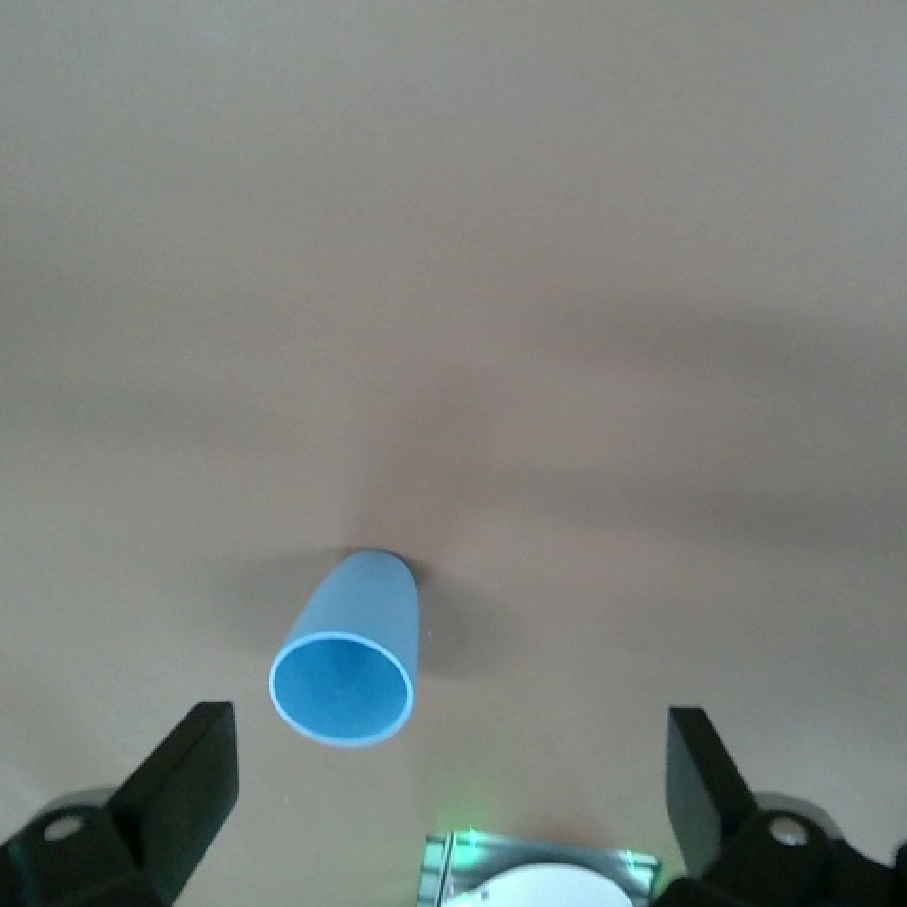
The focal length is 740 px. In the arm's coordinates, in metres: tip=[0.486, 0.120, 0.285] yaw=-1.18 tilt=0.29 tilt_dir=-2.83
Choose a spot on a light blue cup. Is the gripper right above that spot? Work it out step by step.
Light blue cup: pixel (343, 673)
Going straight down, the gripper lands at: (493, 365)
Error right in the image: about -0.093 m
Error up in the image: about -0.177 m
Image right, in the arm's axes = (cos(yaw), sin(yaw)) = (cos(-1.18), sin(-1.18)) = (0.381, -0.925)
Image up, in the arm's axes = (-sin(yaw), cos(yaw)) = (0.925, 0.381)
Move = error right * image right + error up * image up = -0.093 * (0.381, -0.925) + (-0.177) * (0.925, 0.381) = (-0.199, 0.019) m
Target = tip + move = (0.486, 0.120) + (-0.199, 0.019) = (0.287, 0.139) m
Distance to move = sqrt((-0.199)^2 + 0.019^2) = 0.200 m
Lined up (within 0.02 m)? 0.200 >= 0.02, so no
